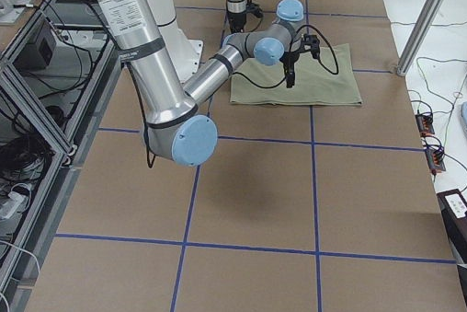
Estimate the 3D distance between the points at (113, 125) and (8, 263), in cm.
104.0
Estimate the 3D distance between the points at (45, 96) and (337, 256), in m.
2.238
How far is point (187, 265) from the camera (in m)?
0.982
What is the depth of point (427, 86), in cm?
155.4
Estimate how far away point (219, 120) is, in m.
1.293
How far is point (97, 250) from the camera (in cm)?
100.6
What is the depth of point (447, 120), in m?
1.436
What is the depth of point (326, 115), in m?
1.315
